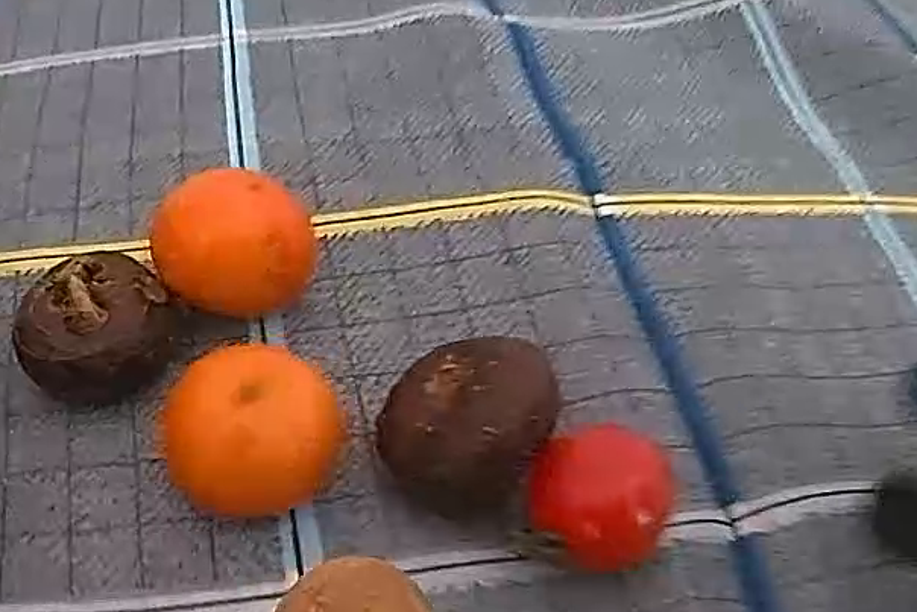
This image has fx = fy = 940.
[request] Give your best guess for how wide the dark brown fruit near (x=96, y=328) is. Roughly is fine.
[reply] about 4 centimetres
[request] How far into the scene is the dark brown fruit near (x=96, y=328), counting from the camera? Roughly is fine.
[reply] about 21 centimetres
